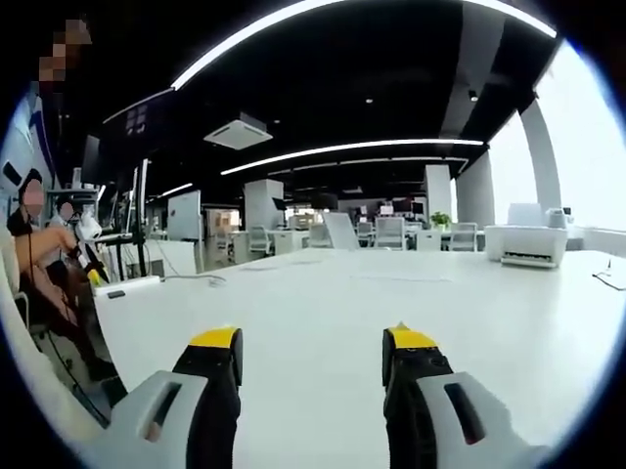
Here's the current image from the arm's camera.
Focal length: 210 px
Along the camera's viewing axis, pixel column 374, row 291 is 44.5 cm out.
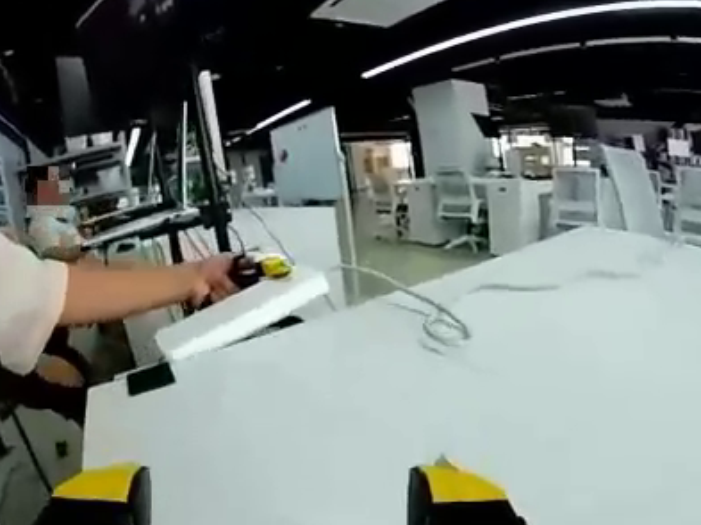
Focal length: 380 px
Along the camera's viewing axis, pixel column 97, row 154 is 385.0 cm out.
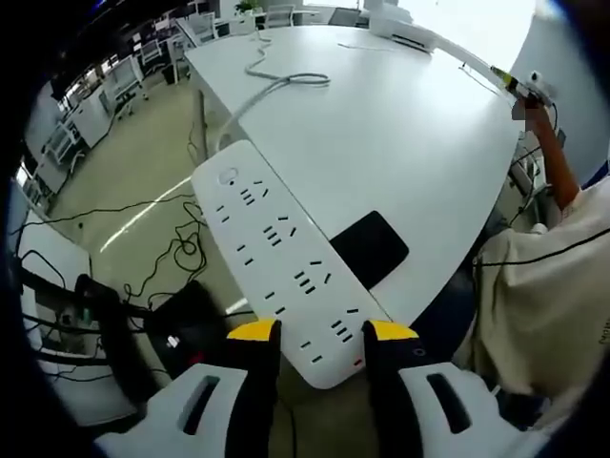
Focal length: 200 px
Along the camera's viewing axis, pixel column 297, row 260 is 13.9 cm out.
